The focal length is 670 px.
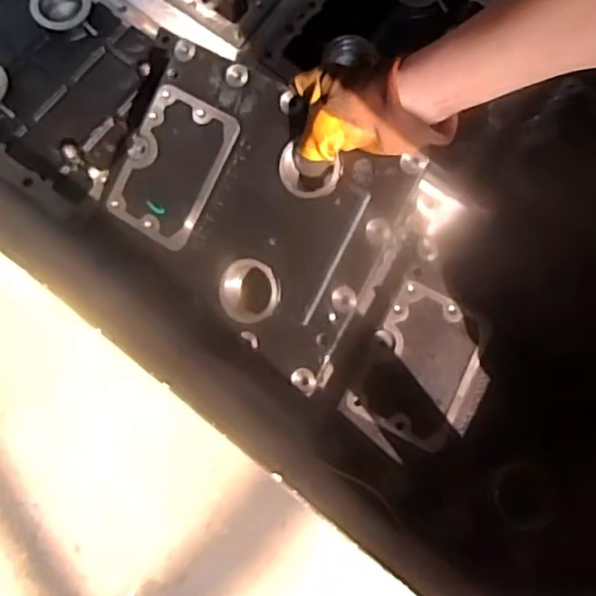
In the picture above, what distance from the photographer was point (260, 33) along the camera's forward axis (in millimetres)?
658

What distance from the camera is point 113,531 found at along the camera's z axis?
1048 mm

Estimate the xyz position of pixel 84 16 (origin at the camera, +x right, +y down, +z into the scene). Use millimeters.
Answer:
(-209, -281, 644)

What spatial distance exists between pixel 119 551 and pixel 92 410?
0.203 m

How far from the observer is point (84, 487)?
1.067 m

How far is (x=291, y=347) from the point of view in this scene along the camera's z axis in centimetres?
55.0

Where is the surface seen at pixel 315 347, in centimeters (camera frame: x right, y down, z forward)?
(1.6, 3.4, 54.1)

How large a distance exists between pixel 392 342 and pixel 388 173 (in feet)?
0.529

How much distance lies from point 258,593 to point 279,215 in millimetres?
718

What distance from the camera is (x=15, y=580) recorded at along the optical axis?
105.1 cm

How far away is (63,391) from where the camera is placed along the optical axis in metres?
1.090

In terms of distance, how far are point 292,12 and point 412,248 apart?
27.7 centimetres

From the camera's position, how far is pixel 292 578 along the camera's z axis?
42.77 inches

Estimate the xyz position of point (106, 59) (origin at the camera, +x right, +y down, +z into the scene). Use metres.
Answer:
(-0.188, -0.240, 0.651)

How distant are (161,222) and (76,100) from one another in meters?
0.171

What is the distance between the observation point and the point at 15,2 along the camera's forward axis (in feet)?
2.146

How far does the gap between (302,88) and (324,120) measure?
0.050m

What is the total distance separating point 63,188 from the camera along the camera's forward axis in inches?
25.10
